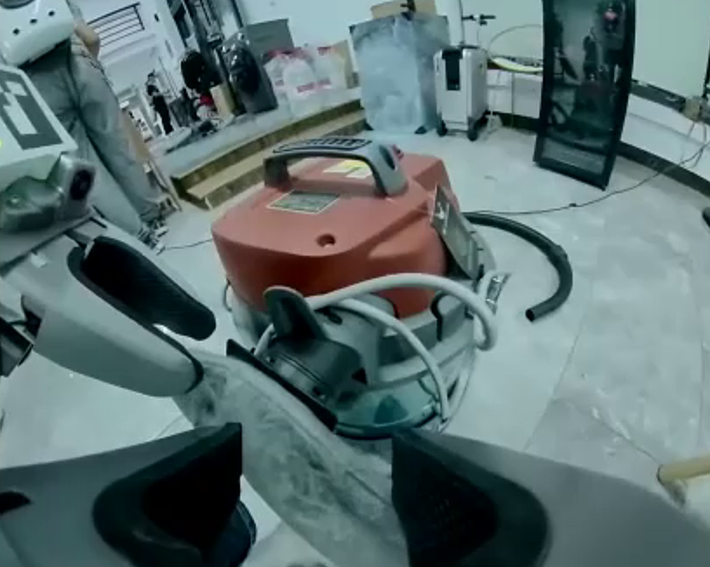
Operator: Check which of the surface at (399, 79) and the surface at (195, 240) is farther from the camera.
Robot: The surface at (399, 79)
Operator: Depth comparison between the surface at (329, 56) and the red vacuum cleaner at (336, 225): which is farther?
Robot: The surface at (329, 56)
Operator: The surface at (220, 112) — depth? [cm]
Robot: 334.9 centimeters
